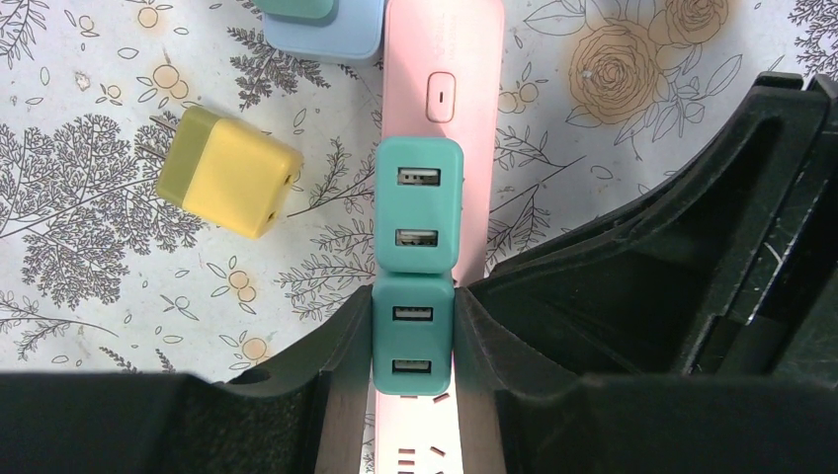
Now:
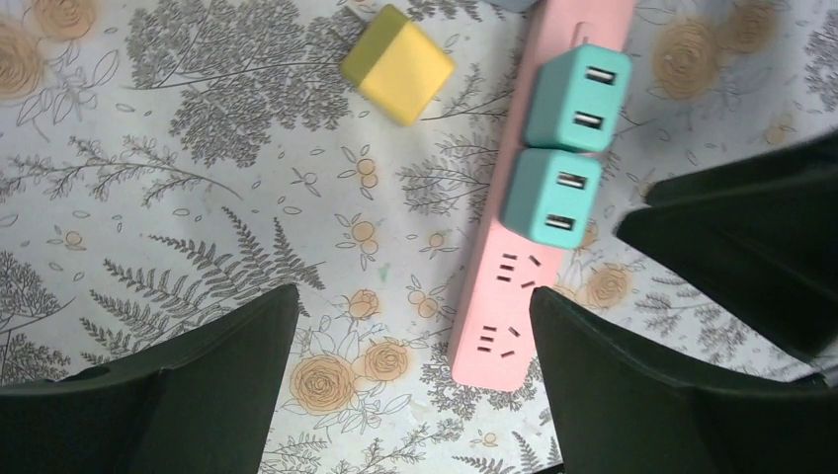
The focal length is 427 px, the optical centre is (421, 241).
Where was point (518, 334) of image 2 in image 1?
[443, 452]
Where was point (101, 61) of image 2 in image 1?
out of view
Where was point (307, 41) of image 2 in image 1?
[138, 156]
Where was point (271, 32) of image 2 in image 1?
[96, 154]
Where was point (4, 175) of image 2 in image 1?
out of view
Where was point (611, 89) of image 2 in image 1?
[438, 190]
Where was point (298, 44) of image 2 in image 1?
[129, 162]
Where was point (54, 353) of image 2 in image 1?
out of view
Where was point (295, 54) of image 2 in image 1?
[129, 173]
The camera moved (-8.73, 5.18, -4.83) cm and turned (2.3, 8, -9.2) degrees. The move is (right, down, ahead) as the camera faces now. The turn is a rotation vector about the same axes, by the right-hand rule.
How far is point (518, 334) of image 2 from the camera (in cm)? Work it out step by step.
Match in image 1: (443, 452)
Lens distortion: small
With the camera's turn undone = (443, 452) rotated by (-2.3, -8, 9.2) degrees = (347, 472)
Shift in x = 347 - 518 = -171 px
Pixels from centre = 347 - 421 = -74 px
Depth = (focal length * move right - pixels from centre * move ahead) / shift = (427 * (-8.73) - (-74) * (-4.83)) / (-171) = (-3727.71 - 357.42) / (-171) = -4085.13 / (-171) = 23.9 cm
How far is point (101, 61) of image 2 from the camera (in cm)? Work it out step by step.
Match in image 1: out of view, so can't triangulate
Depth ≈ 21.4 cm
